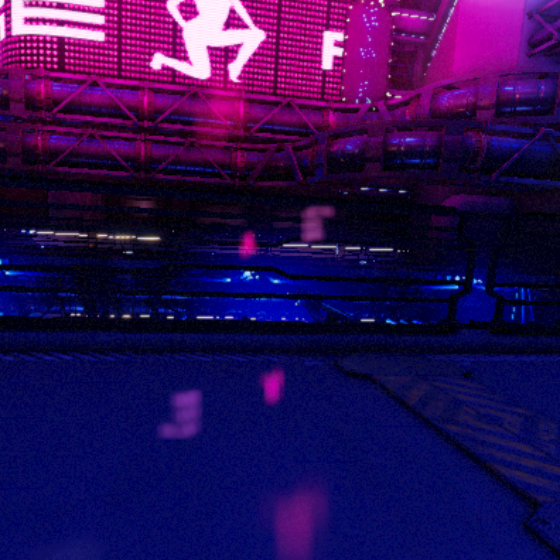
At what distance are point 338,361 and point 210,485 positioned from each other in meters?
2.12

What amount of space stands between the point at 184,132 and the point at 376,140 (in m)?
11.6

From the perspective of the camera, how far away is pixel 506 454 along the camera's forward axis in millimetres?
2291

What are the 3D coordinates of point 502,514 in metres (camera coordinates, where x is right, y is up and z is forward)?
(0.89, -0.95, 1.82)

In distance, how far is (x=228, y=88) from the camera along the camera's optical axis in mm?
25953

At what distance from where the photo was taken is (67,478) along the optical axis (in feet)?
5.97

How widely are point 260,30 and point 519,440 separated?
91.4 ft

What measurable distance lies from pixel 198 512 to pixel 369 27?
30.5 meters

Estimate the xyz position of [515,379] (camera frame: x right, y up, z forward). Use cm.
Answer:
(190, -82, 373)

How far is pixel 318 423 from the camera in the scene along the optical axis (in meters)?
2.58

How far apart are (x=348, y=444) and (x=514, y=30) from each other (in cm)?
2901

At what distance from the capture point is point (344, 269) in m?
16.9

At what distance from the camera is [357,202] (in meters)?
4.36

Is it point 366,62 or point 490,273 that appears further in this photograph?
point 366,62

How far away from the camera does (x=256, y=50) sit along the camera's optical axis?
26.1 metres

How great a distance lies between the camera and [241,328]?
4.20 metres

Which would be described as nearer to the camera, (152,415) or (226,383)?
(152,415)

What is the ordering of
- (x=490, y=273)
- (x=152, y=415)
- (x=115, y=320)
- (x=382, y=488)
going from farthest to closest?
(x=490, y=273) → (x=115, y=320) → (x=152, y=415) → (x=382, y=488)

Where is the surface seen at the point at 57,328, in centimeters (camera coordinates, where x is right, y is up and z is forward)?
(-194, -43, 383)

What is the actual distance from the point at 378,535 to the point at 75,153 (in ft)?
82.2

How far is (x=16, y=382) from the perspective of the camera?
289cm

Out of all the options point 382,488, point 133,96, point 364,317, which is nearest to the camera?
point 382,488
